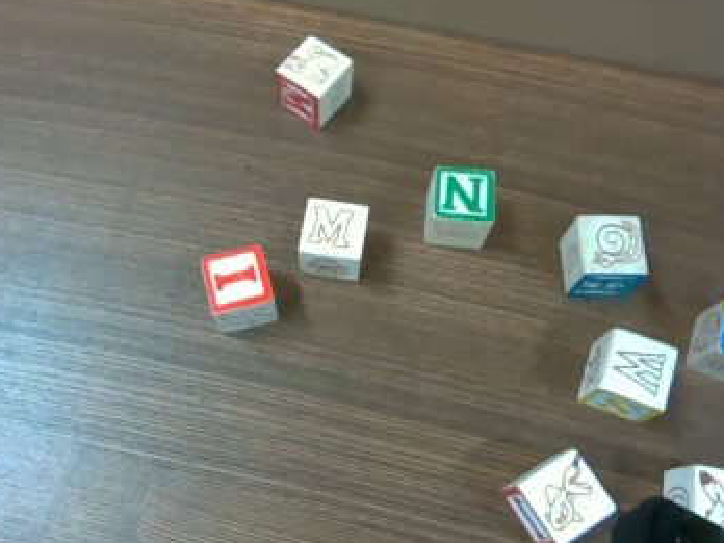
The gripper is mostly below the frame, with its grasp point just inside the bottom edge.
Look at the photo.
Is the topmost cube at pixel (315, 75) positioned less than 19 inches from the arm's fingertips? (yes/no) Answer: yes
